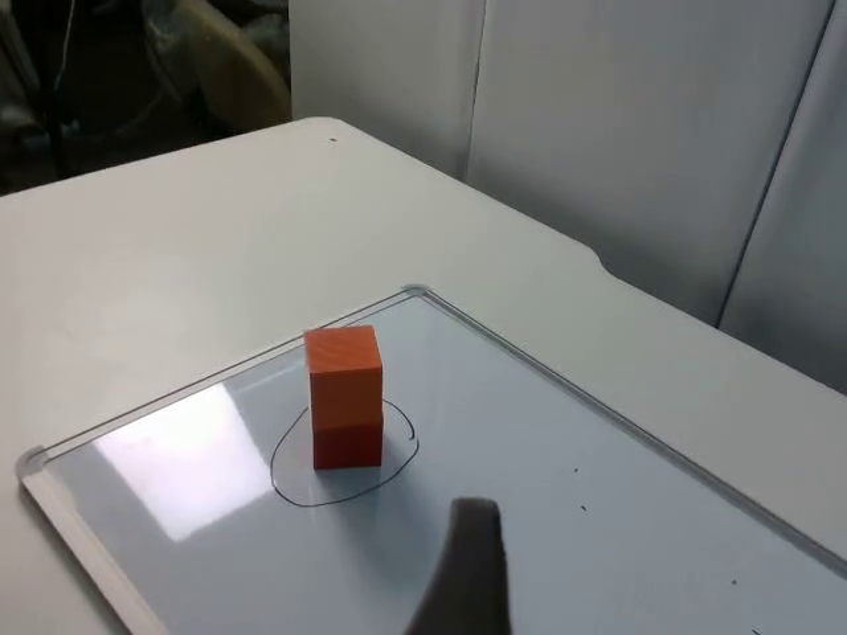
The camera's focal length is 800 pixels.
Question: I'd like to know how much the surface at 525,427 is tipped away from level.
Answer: 0°

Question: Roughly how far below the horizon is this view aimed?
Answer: 34°

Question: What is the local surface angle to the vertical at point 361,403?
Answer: 5°

